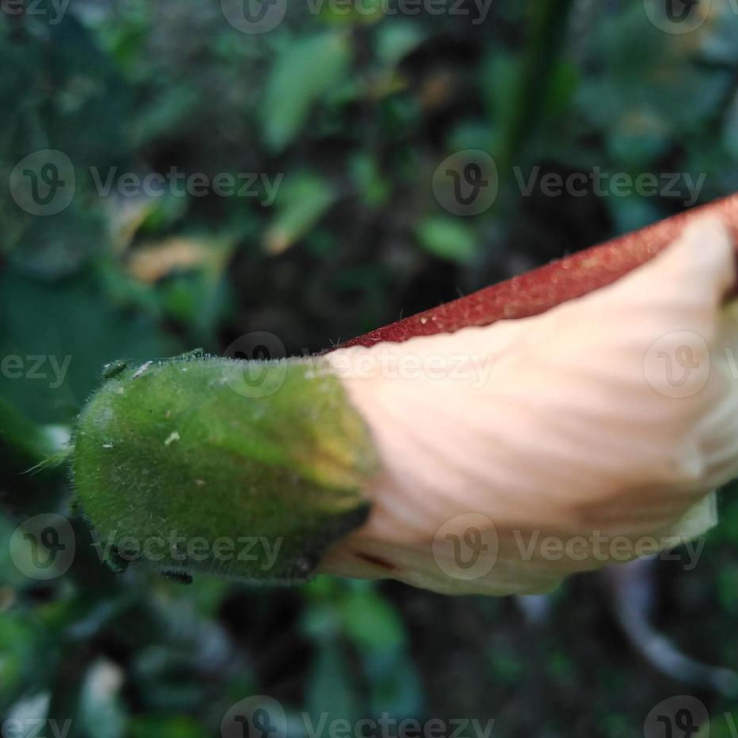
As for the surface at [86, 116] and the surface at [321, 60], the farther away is the surface at [321, 60].
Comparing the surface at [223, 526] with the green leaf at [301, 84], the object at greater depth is the green leaf at [301, 84].
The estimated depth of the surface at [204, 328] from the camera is 26.9 centimetres.
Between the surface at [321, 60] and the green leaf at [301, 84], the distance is 0.8 centimetres.
